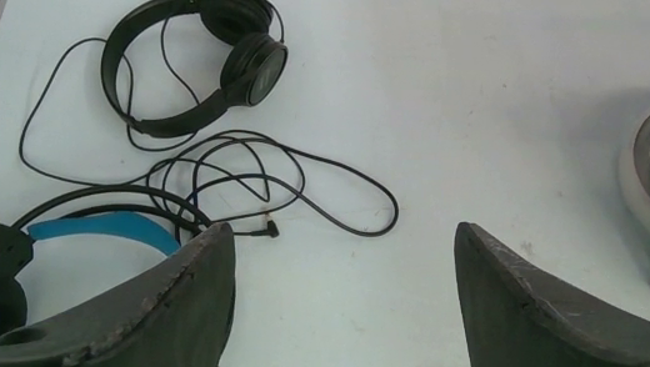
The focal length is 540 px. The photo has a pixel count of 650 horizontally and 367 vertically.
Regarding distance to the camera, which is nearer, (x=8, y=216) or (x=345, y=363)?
(x=345, y=363)

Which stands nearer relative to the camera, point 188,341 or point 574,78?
point 188,341

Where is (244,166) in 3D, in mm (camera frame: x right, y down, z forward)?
(-72, -15, 490)

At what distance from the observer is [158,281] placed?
0.331ft

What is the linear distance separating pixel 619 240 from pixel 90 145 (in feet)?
1.598

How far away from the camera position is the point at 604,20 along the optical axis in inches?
24.63

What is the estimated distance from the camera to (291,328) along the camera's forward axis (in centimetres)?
42.0

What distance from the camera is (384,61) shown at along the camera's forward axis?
1.854 ft

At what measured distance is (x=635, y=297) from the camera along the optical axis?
451mm

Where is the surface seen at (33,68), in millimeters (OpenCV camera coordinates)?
(-281, -112, 529)

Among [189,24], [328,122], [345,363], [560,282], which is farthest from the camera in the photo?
[189,24]

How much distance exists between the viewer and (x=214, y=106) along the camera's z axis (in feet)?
1.560

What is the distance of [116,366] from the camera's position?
0.074 m

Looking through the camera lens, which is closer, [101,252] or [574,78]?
[101,252]

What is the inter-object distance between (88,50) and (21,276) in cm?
23.6

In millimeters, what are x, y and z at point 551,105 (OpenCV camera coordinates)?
(240, -83, 553)

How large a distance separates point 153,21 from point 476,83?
33.9cm

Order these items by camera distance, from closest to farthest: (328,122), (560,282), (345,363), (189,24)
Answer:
1. (560,282)
2. (345,363)
3. (328,122)
4. (189,24)

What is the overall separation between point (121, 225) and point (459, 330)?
0.896 ft

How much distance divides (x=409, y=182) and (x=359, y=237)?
7.4cm

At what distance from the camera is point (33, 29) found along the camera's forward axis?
55.3 cm

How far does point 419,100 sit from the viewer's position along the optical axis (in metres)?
0.542

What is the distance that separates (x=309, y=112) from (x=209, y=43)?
13.4 centimetres
